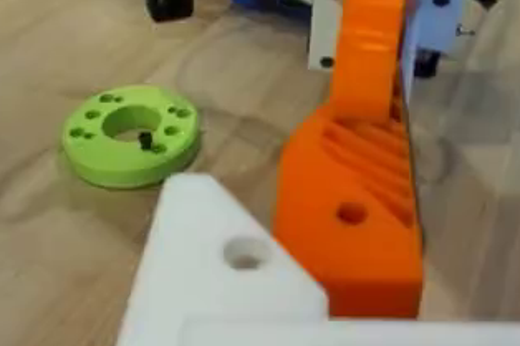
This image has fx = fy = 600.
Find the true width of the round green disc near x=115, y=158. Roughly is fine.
9cm
